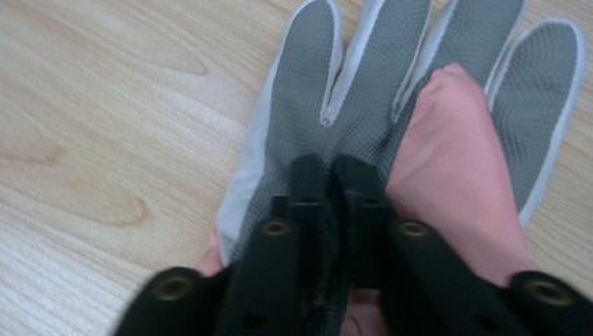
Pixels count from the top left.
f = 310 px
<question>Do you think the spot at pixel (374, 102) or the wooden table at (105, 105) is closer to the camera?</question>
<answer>The spot at pixel (374, 102).</answer>
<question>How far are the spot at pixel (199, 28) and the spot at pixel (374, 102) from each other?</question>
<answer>Around 92 mm.</answer>
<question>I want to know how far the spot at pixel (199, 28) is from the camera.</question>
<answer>Around 140 mm.</answer>
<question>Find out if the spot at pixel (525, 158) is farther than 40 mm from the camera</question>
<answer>Yep.</answer>
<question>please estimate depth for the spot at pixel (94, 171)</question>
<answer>Around 117 mm.</answer>
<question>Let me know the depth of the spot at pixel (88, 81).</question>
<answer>Around 127 mm.</answer>
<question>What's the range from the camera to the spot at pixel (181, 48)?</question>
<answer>Around 136 mm.</answer>
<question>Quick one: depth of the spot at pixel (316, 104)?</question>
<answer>Around 98 mm.</answer>
